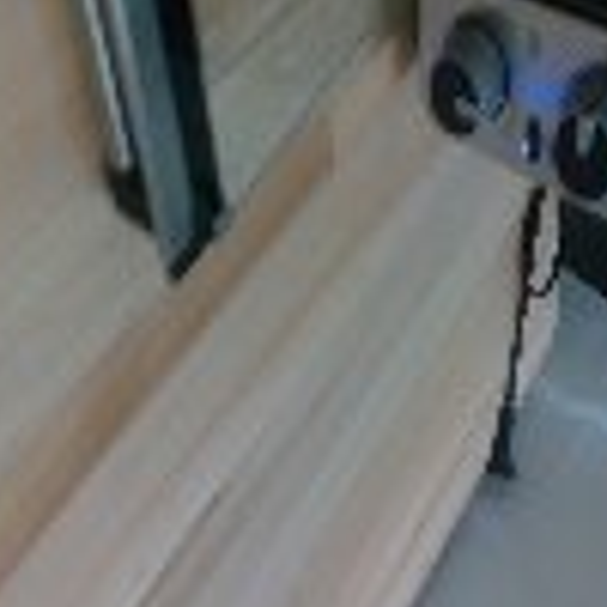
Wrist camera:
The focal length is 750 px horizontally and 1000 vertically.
### What is the distance between the camera and the dark bar near (148, 75)?
A: 0.140 m
B: 0.244 m
B

### What's the distance to the point at (421, 300) from the camera position?
A: 0.517 m
B: 0.114 m
C: 0.243 m
A

### What is the depth value of the point at (21, 9)?
A: 0.482 m
B: 0.233 m
C: 2.057 m
D: 0.996 m
B

### What distance is there between the point at (361, 349) and the dark bar near (148, 75)?
A: 0.254 m
B: 0.149 m
C: 0.434 m
A

### What's the camera depth reading for the point at (136, 160)?
A: 0.263 m
B: 0.140 m
A

### What distance separates the point at (494, 579) from the camera?
A: 0.320 m
B: 0.695 m
B

### What's the 3D distance the point at (494, 106) to the point at (494, 579)?
A: 0.849 m
B: 3.141 m
C: 1.633 m
D: 0.441 m
D

